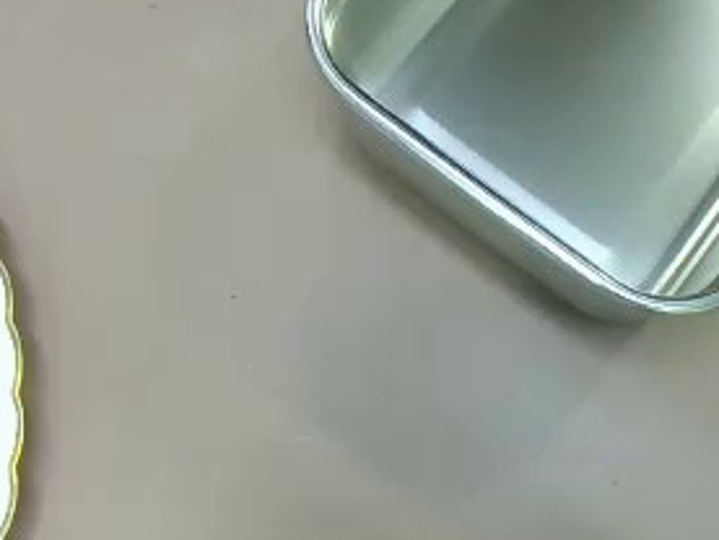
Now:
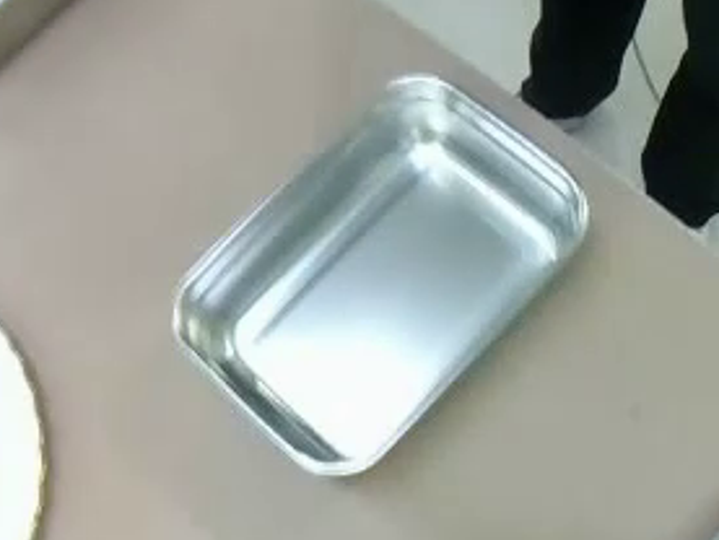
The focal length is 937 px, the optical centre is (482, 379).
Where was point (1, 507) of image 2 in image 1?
out of view
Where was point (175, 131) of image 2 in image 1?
out of view
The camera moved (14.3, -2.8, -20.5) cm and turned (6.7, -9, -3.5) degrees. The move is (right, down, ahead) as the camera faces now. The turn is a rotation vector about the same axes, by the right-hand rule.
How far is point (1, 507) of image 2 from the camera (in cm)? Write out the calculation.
In image 1: out of view, so can't triangulate
Estimated depth ≈ 44.6 cm
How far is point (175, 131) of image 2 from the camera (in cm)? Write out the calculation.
In image 1: out of view, so can't triangulate
Estimated depth ≈ 50.8 cm
